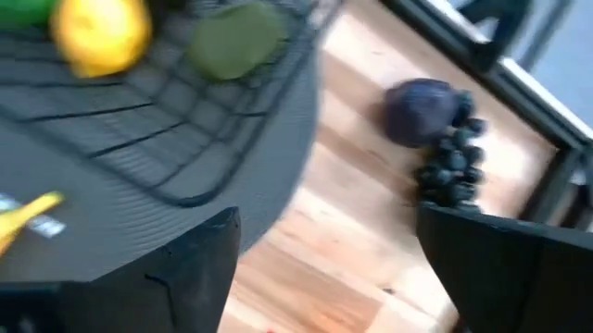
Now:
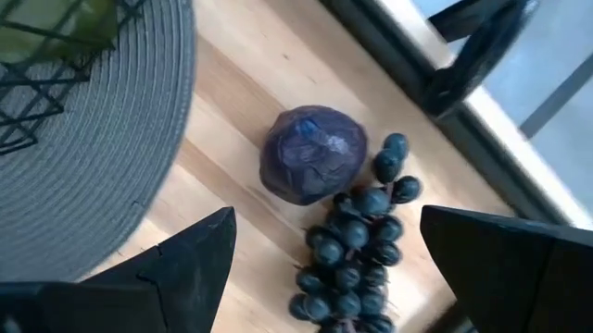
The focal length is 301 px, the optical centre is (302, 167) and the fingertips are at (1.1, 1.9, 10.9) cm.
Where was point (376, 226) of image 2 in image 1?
[469, 153]
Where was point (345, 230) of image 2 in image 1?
[448, 161]
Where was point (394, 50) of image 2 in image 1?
[446, 33]
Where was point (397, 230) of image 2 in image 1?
[482, 157]
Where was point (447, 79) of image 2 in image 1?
[490, 46]
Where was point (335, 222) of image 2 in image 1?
[438, 158]
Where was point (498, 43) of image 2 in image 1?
[517, 17]
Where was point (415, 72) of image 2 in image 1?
[465, 47]
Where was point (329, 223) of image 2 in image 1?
[429, 163]
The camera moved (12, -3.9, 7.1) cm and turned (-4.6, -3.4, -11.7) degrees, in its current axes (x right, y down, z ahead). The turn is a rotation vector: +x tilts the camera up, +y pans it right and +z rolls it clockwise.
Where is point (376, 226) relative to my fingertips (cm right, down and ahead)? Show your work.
In image 1: (469, 153)
Lens distortion: small
With the camera's turn undone = (469, 153) rotated by (4.6, 3.4, 11.7) degrees = (495, 165)
Parallax in x = 495 − 376 = 119 px
Pixels from centre = 495 − 302 = 193 px
Depth = (focal length × move right − pixels from centre × move ahead) / parallax = (301 × 12 − 193 × 7.1) / 119 = (3612 − 1370.3) / 119 = 2241.7 / 119 = 18.8 cm
Right of the camera = (x − centre x) × depth / focal length = (376 − 302) × 18.8 / 301 = 4.6 cm
Down from the camera = (y − centre y) × depth / focal length = (226 − 167) × 18.8 / 301 = 3.7 cm
From the fingertips = (right, down, depth) − fingertips = (4.6, 3.7, 18.8) − (1.1, 1.9, 10.9) = (3.5, 1.8, 7.9) cm
Would closing now pinch that exact spot? no
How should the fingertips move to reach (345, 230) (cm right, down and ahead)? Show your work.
In image 1: (448, 161)
Lens distortion: small
With the camera's turn undone = (448, 161) rotated by (4.6, 3.4, 11.7) degrees = (471, 169)
Parallax in x = 471 − 345 = 126 px
Pixels from centre = 471 − 302 = 169 px
Depth = (focal length × move right − pixels from centre × move ahead) / parallax = (301 × 12 − 169 × 7.1) / 126 = (3612 − 1199.9) / 126 = 2412.1 / 126 = 19.1 cm
Right of the camera = (x − centre x) × depth / focal length = (345 − 302) × 19.1 / 301 = 2.7 cm
Down from the camera = (y − centre y) × depth / focal length = (230 − 167) × 19.1 / 301 = 4.0 cm
From the fingertips = (right, down, depth) − fingertips = (2.7, 4.0, 19.1) − (1.1, 1.9, 10.9) = (1.6, 2.1, 8.2) cm
Would closing now pinch that exact spot? no
